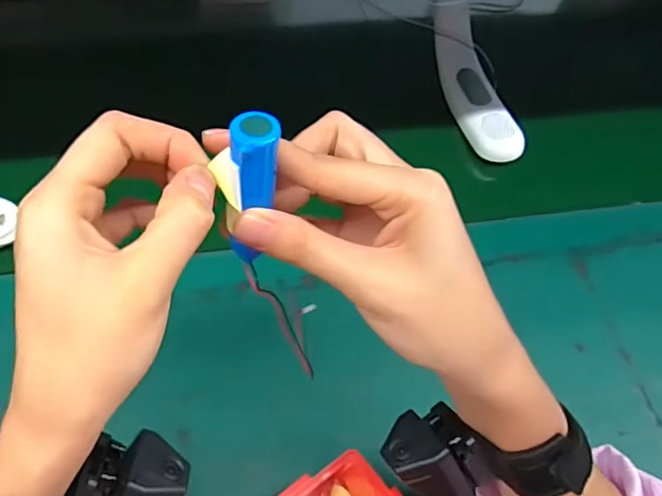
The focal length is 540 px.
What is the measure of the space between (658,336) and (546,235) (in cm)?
12.9

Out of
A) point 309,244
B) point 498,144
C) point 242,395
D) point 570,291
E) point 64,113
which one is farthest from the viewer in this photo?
point 64,113

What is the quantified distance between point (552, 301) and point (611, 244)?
9.5 centimetres

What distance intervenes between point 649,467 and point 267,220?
0.416 m

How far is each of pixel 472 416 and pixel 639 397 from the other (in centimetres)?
28.5

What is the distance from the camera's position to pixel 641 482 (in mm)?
345

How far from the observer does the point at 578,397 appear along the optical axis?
486mm

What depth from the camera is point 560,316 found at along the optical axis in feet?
1.705

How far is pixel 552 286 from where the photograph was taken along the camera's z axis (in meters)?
0.536

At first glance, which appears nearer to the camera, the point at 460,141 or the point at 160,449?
the point at 160,449

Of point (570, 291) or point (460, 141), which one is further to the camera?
point (460, 141)

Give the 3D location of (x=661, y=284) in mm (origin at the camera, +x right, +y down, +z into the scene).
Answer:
(308, 36, 553)

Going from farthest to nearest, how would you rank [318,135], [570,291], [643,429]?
[570,291] > [643,429] > [318,135]

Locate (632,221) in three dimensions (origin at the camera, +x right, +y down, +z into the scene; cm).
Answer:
(29.7, -2.6, 58.4)

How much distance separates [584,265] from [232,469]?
14.98 inches

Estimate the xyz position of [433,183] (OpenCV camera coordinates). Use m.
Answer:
(0.038, -0.025, 0.216)

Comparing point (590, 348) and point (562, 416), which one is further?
point (590, 348)

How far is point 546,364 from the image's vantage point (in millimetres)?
501

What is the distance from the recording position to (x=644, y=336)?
520 mm

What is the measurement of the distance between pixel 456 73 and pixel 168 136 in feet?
1.671

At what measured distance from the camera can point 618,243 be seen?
56.9 cm

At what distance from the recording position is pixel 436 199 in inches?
8.49

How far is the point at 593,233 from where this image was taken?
0.571 meters
